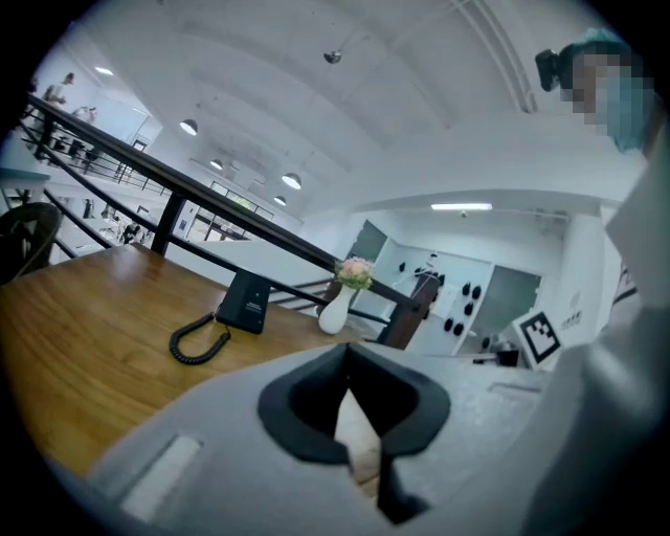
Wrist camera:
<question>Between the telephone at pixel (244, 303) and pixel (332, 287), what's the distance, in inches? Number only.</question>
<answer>94.1</answer>
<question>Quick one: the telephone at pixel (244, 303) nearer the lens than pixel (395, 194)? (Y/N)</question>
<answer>Y</answer>
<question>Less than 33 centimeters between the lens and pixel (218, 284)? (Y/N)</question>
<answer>N</answer>
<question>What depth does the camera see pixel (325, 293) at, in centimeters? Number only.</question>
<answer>279.7</answer>
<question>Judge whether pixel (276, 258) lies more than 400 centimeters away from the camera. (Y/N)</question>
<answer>N</answer>
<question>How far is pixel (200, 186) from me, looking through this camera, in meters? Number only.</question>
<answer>0.500</answer>
